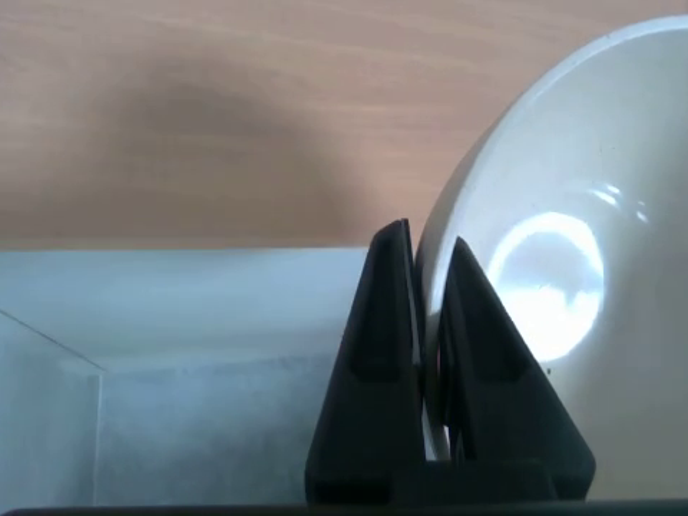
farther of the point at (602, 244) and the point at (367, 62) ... The point at (367, 62).
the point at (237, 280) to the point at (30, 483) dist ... 57.2 cm.
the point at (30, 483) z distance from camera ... 64.5 cm.
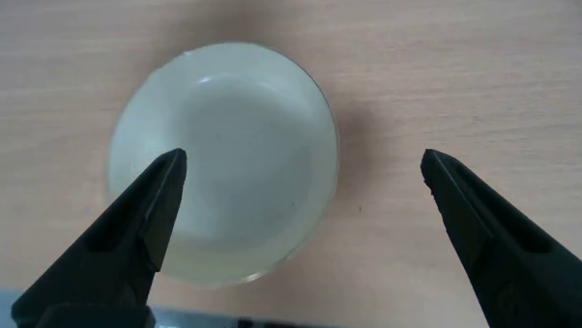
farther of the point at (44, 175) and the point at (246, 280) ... The point at (44, 175).
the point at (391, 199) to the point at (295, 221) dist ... 5.4 cm.
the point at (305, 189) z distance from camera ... 18.2 cm.
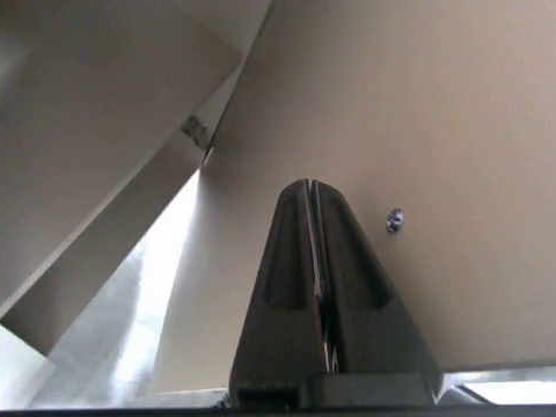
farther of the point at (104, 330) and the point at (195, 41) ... The point at (104, 330).
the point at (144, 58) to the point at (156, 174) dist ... 29.5 cm.
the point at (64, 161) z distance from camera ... 34.4 cm.
